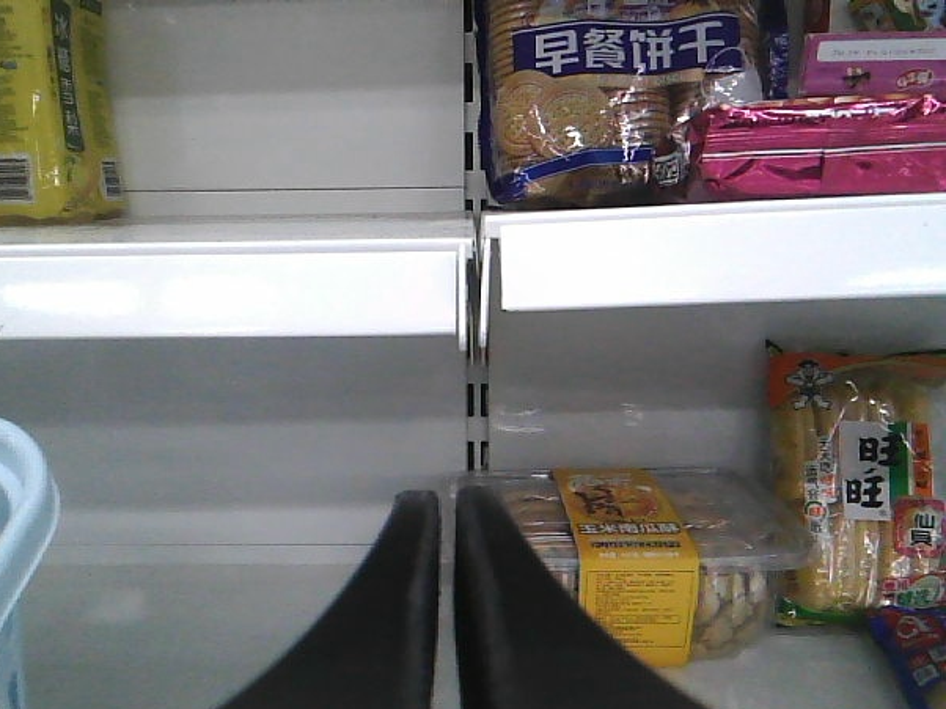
the biscuit bag seen at column 616, row 80 left-right offset from the fingertips: Right: 11 cm
the yellow label seen at column 632, row 551 left-right offset from the fingertips: Right: 12 cm
wrist image vertical delta from the gripper axis to the biscuit bag seen at column 616, row 80: Up: 5 cm
Image up/down needed from the gripper axis for the yellow label seen at column 632, row 551: Down
fingers to the yellow label seen at column 632, row 551 forward along the approach axis: 29 cm
depth at the biscuit bag seen at column 616, row 80: 47 cm
